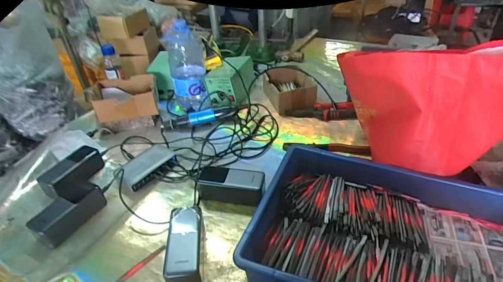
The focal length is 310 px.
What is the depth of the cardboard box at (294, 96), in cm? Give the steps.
Opposite edges: (262, 88), (317, 88)
Real size across the line of sight ~ 15.7 cm
Apparent size = 317 - 262 = 55 px
Distance = focal length * real size / apparent size = 310 * 15.7 / 55 = 88.5 cm
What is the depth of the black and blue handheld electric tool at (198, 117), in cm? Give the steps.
Opposite edges: (162, 125), (235, 110)
Real size across the line of sight ~ 20.0 cm
Apparent size = sqrt((235 - 162)**2 + (125 - 110)**2) = 75 px
Distance = focal length * real size / apparent size = 310 * 20.0 / 75 = 82.7 cm
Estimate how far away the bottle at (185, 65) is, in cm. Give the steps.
Opposite edges: (177, 19), (196, 111)
Real size across the line of sight ~ 26.0 cm
Apparent size = sqrt((196 - 177)**2 + (111 - 19)**2) = 94 px
Distance = focal length * real size / apparent size = 310 * 26.0 / 94 = 85.7 cm
